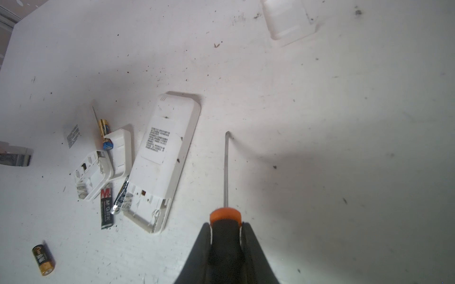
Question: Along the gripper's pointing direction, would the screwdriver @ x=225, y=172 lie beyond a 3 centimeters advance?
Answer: Yes

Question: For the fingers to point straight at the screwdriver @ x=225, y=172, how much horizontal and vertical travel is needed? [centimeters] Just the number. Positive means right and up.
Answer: [0.1, 0.1]

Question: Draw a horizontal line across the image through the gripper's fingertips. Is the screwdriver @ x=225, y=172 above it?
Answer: Yes

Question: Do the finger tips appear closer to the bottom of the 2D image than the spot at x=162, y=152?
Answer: Yes

